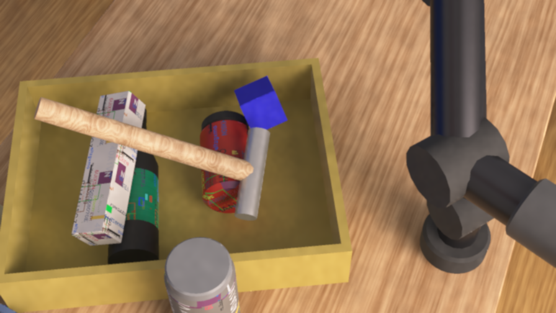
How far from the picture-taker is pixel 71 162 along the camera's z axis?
105.3cm

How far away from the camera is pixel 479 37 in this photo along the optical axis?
2.284 ft

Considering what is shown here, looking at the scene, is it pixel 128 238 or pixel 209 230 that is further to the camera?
pixel 209 230

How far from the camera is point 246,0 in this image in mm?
1240

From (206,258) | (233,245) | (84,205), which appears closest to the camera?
(206,258)

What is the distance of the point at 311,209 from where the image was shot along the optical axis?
1.004 metres

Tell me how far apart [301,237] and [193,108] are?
0.257 metres

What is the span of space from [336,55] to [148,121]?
29.5 cm

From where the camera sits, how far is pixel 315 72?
1046 millimetres

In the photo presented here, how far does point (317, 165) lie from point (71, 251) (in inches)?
13.14

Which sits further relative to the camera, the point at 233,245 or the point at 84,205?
the point at 233,245

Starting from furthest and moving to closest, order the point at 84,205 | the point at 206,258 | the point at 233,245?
the point at 233,245
the point at 84,205
the point at 206,258

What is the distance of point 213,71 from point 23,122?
254mm

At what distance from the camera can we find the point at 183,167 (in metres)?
1.045

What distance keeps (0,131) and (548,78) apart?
142.8cm

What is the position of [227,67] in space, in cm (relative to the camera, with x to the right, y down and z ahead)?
(-6.8, -12.0, 105.4)

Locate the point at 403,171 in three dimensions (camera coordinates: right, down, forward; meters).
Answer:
(0.166, 0.020, 1.041)

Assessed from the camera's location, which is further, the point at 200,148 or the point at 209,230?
the point at 209,230

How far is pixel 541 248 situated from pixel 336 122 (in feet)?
1.572

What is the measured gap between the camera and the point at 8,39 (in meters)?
2.230

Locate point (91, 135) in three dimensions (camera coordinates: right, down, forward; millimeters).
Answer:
(-206, -24, 865)

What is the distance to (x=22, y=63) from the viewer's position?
2174mm

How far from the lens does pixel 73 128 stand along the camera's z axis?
0.856 meters
